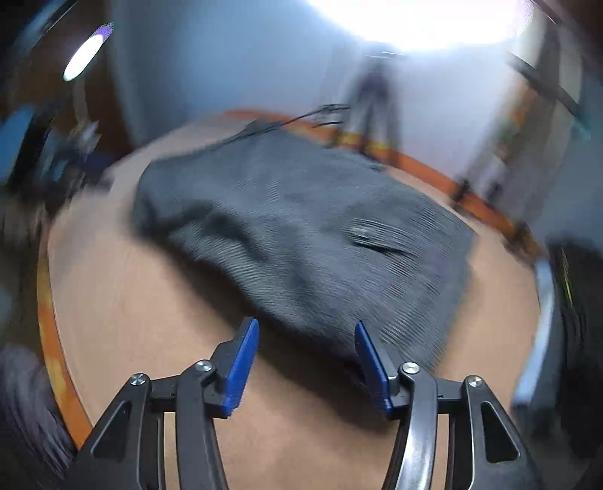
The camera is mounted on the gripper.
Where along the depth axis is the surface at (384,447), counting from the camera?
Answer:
Approx. 117 mm.
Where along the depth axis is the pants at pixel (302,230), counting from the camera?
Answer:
Approx. 188 mm.
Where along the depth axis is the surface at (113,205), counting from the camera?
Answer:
Approx. 268 mm.
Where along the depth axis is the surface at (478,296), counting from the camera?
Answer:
Approx. 193 mm.
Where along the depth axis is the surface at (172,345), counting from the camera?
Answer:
Approx. 157 mm.
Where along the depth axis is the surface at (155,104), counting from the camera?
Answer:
Approx. 859 mm.
